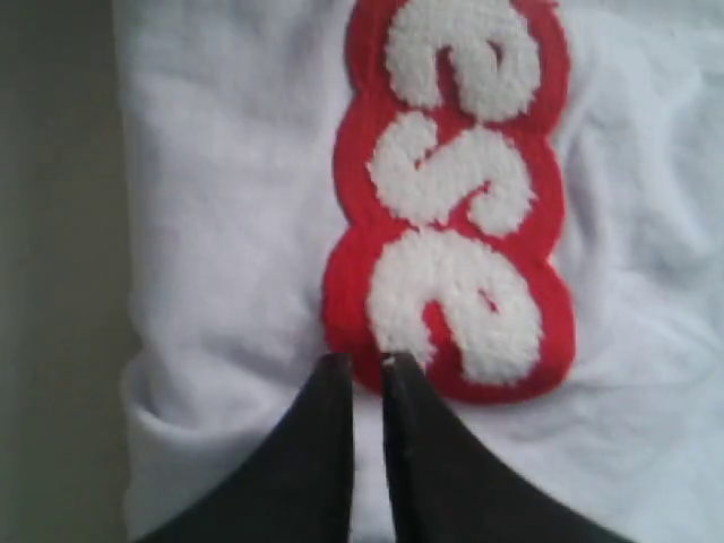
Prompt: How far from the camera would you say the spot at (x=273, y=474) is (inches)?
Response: About 2.9 in

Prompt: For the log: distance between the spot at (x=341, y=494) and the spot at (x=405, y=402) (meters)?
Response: About 0.018 m

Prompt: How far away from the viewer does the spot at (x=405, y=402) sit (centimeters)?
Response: About 9.3 cm

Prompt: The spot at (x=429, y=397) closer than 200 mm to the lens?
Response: Yes

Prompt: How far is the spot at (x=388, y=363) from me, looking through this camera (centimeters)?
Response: About 10.9 cm

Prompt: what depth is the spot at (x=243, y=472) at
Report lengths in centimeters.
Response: About 7.5 cm

